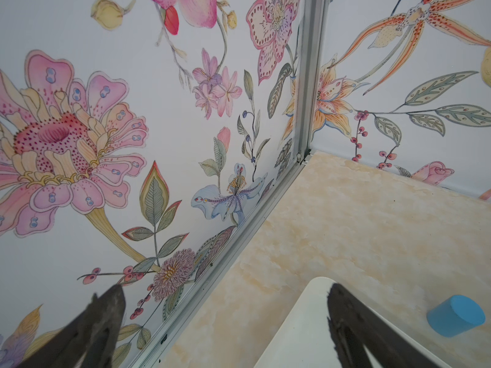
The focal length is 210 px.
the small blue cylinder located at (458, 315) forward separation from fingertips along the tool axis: 0.08 m
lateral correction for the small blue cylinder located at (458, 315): right
